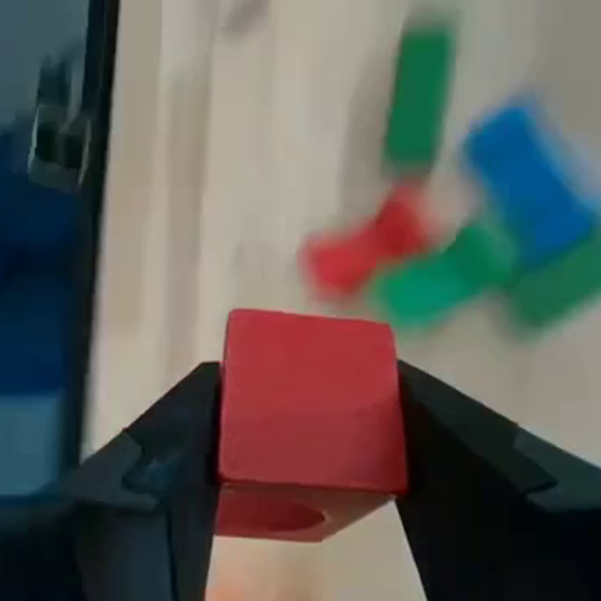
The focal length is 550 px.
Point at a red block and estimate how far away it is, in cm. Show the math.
Position in the image: (311, 403)
Opposite edges: (220, 422), (403, 431)
Size in pixels = sqrt((403 - 220)^2 + (431 - 422)^2) = 183 px
Physical size ≈ 3.0 cm
Distance = focal length * physical size / size in pixels = 550 * 3.0 / 183 = 9.0 cm
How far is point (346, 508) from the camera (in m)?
0.095
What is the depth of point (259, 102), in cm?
33.3
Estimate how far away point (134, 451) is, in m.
0.069
